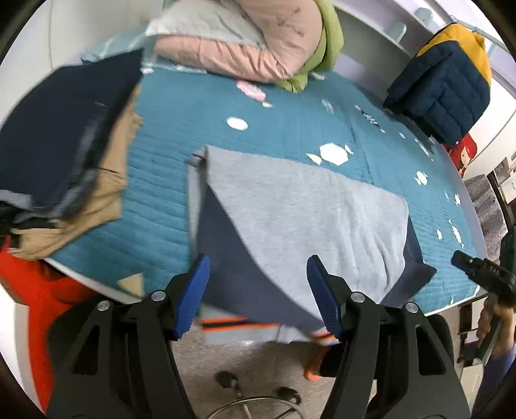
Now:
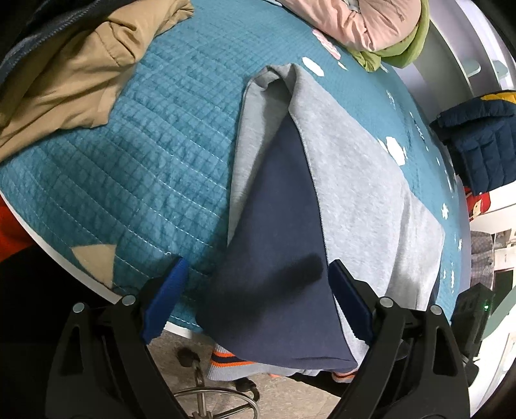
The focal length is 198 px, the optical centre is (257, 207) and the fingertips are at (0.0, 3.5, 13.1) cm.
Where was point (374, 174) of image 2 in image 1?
[279, 189]
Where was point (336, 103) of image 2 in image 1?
[244, 155]
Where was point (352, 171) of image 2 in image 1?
[259, 196]
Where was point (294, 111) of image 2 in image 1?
[208, 179]
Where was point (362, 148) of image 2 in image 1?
[265, 177]
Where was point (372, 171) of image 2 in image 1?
[276, 189]
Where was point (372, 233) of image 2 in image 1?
[293, 227]
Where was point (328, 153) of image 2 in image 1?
[237, 193]
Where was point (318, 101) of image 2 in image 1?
[224, 162]
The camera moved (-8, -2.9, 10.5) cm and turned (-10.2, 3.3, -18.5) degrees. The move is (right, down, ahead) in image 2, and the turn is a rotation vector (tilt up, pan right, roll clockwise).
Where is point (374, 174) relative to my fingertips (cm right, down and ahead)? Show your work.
Match in image 1: (279, 189)
Lens distortion: too large to triangulate
Estimated depth ≈ 17.5 cm
Right of the camera ≈ 11.9 cm
Down from the camera ≈ -3.4 cm
From the fingertips = (right, down, depth) - fingertips = (11.9, -3.4, 17.5) - (0.0, 3.5, 13.1) = (11.9, -6.9, 4.4) cm
Between the fingers? no
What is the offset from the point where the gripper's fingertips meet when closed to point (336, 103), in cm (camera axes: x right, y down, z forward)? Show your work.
Match in image 1: (244, 155)
Lens distortion: too large to triangulate
Estimated depth ≈ 16.0 cm
Right of the camera ≈ 7.6 cm
Down from the camera ≈ -10.0 cm
From the fingertips = (right, down, depth) - fingertips = (7.6, -10.0, 16.0) - (0.0, 3.5, 13.1) = (7.6, -13.5, 2.9) cm
Between the fingers? no
